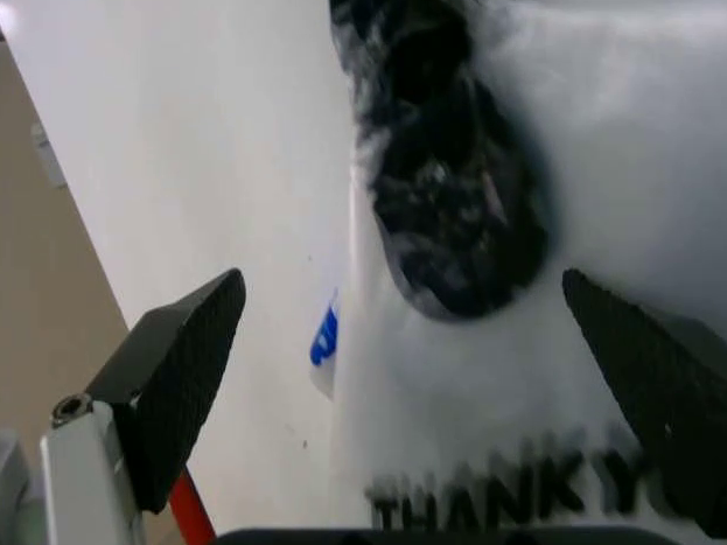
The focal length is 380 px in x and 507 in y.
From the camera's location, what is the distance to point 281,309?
28.0 cm

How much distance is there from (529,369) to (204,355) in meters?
0.099

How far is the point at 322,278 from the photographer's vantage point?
0.234m

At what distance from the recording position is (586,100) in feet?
0.327

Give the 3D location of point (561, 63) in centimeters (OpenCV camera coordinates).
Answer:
(5.4, -4.3, 10.2)

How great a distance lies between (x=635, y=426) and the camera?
0.087m

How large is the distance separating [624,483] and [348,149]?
0.147 metres

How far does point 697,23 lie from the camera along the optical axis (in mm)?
85

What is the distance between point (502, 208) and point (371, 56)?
0.185ft

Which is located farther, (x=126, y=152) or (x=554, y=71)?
(x=126, y=152)

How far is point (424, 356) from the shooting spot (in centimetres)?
14.2

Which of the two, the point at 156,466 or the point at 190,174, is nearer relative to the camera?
the point at 156,466

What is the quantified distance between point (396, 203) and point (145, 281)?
511mm

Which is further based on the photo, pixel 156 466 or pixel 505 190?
pixel 505 190

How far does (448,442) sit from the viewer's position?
0.459ft

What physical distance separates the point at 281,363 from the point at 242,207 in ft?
0.320

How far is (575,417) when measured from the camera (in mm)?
118

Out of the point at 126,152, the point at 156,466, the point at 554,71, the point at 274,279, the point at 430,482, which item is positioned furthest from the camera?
the point at 126,152

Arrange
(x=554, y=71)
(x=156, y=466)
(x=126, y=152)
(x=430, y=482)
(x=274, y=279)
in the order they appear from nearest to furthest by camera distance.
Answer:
(x=156, y=466)
(x=554, y=71)
(x=430, y=482)
(x=274, y=279)
(x=126, y=152)

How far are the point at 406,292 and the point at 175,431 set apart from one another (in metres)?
0.085

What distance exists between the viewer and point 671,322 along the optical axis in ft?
0.269

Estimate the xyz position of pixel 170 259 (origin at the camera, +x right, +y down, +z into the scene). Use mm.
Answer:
(-218, -11, 427)

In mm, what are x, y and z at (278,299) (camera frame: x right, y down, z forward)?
(-63, 15, 280)
